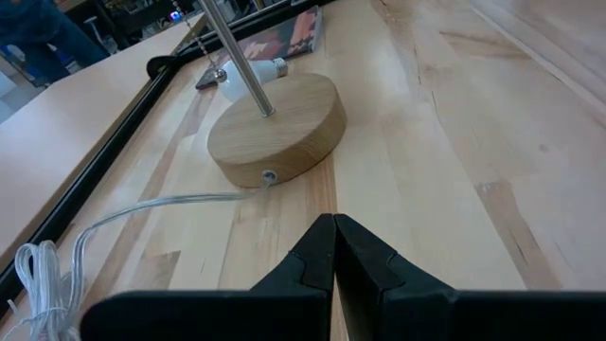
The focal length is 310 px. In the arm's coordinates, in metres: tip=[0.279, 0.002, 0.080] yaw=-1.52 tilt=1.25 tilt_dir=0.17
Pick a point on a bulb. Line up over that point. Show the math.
Bulb: pixel (268, 69)
Where the gripper would land: (383, 328)
Error right in the picture ≈ -0.079 m
Error up in the picture ≈ 0.333 m
Picture right, in the arm's axes = (cos(yaw), sin(yaw)) = (cos(-1.52), sin(-1.52)) = (0.051, -0.999)
Picture up, in the arm's axes = (-sin(yaw), cos(yaw)) = (0.999, 0.051)
Move = error right × picture right + error up × picture up = -0.079 × (0.051, -0.999) + 0.333 × (0.999, 0.051) = (0.329, 0.096) m
Target = tip + move = (0.279, 0.002) + (0.329, 0.096) = (0.608, 0.098) m
Distance to move = √(0.329² + 0.096²) = 0.343 m
Lined up to begin with (within 0.02 m)? 0.343 ≥ 0.02, so no
